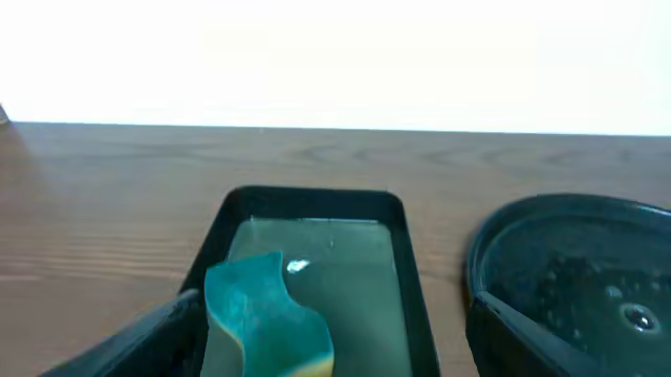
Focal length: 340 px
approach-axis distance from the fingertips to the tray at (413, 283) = 154 mm
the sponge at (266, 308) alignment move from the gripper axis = left: 54 mm, down: 126 mm
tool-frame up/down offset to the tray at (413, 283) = down: 127 mm
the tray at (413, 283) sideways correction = right: 66 mm
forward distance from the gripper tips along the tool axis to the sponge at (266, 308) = 124 mm
